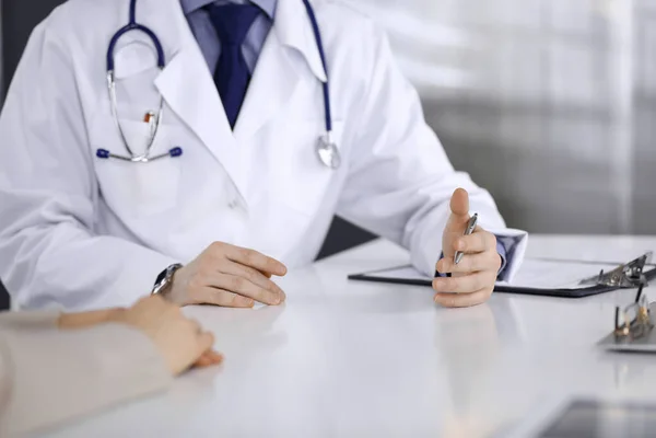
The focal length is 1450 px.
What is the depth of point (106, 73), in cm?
183.2
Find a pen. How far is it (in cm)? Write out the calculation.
Location: (467, 232)
Endpoints: (455, 263), (477, 212)
Size in pixels = √((477 - 455)² + (263 - 212)²) = 56 px
Real size ≈ 5.8 cm
Depth = focal length × real size / size in pixels = 1450 × 5.8 / 56 = 150.2 cm
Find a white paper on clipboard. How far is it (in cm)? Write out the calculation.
Location: (524, 276)
Endpoints: (366, 274), (616, 267)
Size in pixels = √((616 - 366)² + (274 - 267)²) = 250 px
Real size ≈ 29.9 cm
Depth = focal length × real size / size in pixels = 1450 × 29.9 / 250 = 173.4 cm
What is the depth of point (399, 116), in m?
2.00
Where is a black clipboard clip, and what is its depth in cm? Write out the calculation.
Location: (623, 275)
Endpoints: (581, 284), (651, 261)
Size in pixels = √((651 - 581)² + (284 - 261)²) = 74 px
Real size ≈ 8.0 cm
Depth = focal length × real size / size in pixels = 1450 × 8.0 / 74 = 156.8 cm
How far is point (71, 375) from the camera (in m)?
1.12
